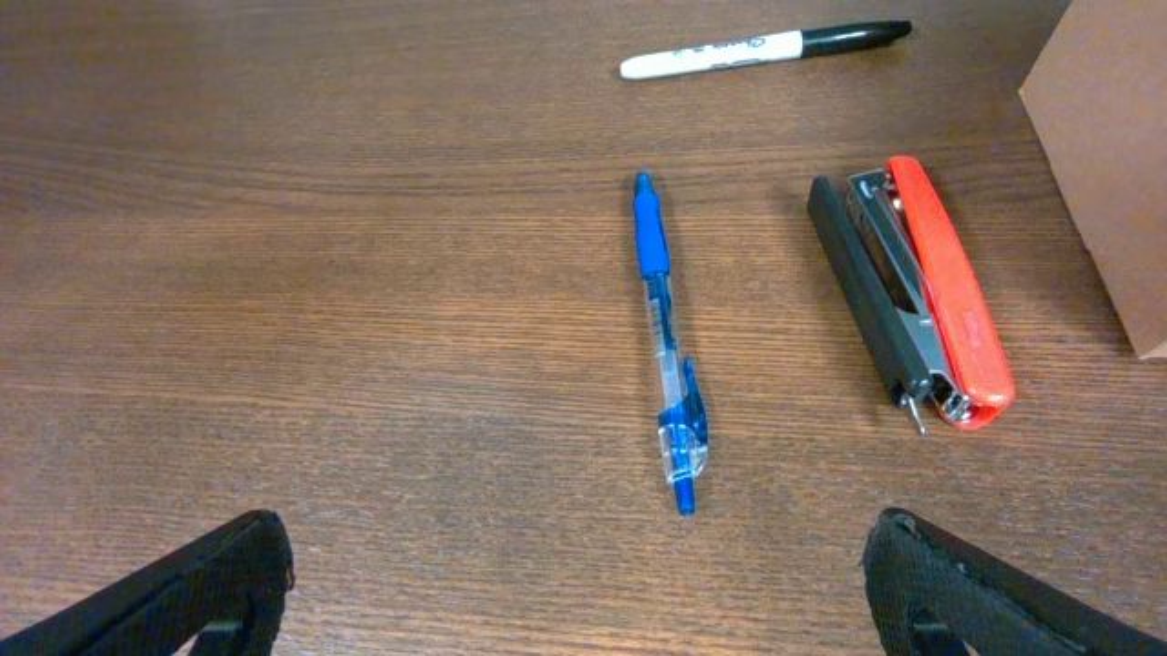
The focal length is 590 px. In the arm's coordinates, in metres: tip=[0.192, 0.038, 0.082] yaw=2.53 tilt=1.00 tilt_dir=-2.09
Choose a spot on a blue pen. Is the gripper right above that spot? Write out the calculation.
Blue pen: at (682, 429)
Where the gripper would land: (627, 605)
Error right in the image ≈ 0.021 m
Error up in the image ≈ 0.052 m
Image right, in the arm's axes = (cos(yaw), sin(yaw)) = (cos(2.53), sin(2.53)) = (-0.819, 0.574)
Image up, in the arm's axes = (-sin(yaw), cos(yaw)) = (-0.574, -0.819)
Move = error right × image right + error up × image up = 0.021 × (-0.819, 0.574) + 0.052 × (-0.574, -0.819) = (-0.047, -0.031) m
Goal = tip + move = (0.192, 0.038) + (-0.047, -0.031) = (0.145, 0.007) m
Distance to move = √((-0.047)² + (-0.031)²) = 0.056 m
Lined up (within 0.02 m)? 0.056 ≥ 0.02, so no
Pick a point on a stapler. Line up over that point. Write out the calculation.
Stapler: at (885, 228)
Where the gripper would land: (627, 605)
Error right in the image ≈ 0.097 m
Error up in the image ≈ 0.119 m
Image right, in the arm's axes = (cos(yaw), sin(yaw)) = (cos(2.53), sin(2.53)) = (-0.819, 0.574)
Image up, in the arm's axes = (-sin(yaw), cos(yaw)) = (-0.574, -0.819)
Move = error right × image right + error up × image up = 0.097 × (-0.819, 0.574) + 0.119 × (-0.574, -0.819) = (-0.148, -0.042) m
Goal = tip + move = (0.192, 0.038) + (-0.148, -0.042) = (0.044, -0.004) m
Distance to move = √((-0.148)² + (-0.042)²) = 0.154 m
Lined up to begin with (within 0.02 m)? 0.154 ≥ 0.02, so no
